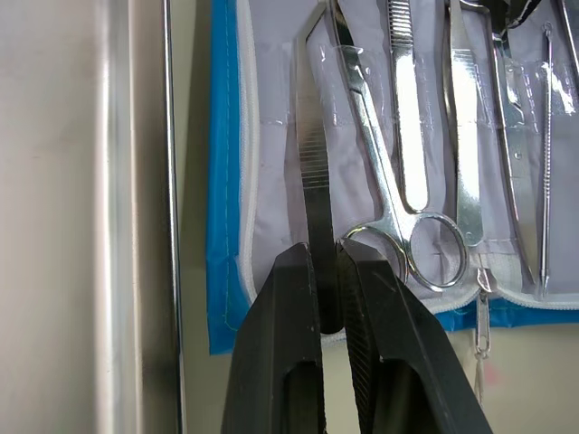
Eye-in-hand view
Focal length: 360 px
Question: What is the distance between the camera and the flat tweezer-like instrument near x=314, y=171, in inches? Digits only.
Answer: 4.0

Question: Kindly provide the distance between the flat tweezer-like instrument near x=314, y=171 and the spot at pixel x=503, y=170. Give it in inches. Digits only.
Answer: 3.0

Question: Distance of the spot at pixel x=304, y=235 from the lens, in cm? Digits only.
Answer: 11.2

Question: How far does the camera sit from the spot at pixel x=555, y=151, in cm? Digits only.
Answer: 13.4

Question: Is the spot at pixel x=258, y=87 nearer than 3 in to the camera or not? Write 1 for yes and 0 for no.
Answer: 0

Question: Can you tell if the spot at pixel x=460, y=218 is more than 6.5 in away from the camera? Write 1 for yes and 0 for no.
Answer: 0

